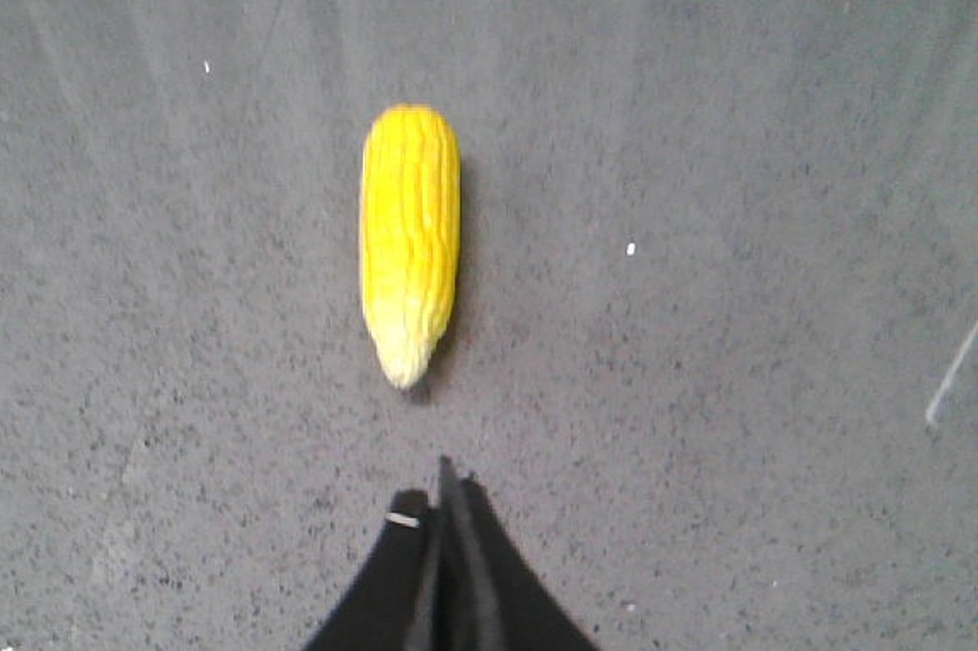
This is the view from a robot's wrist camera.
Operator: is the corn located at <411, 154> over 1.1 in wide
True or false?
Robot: True
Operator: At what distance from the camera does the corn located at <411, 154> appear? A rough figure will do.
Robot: Roughly 17 in
